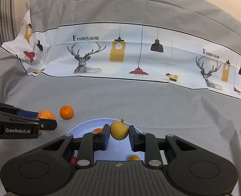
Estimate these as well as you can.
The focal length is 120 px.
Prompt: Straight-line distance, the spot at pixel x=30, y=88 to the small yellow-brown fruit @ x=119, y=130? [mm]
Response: I get 438 mm.

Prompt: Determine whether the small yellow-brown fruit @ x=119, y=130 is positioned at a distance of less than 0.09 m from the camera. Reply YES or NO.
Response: NO.

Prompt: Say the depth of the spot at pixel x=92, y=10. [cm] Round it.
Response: The camera is 43 cm from the spot at pixel x=92, y=10.

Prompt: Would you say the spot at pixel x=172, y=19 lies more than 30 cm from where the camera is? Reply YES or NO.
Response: YES.

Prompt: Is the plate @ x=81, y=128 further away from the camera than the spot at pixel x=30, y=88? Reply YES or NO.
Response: NO.

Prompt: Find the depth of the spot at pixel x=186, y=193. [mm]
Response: Estimated at 33 mm.

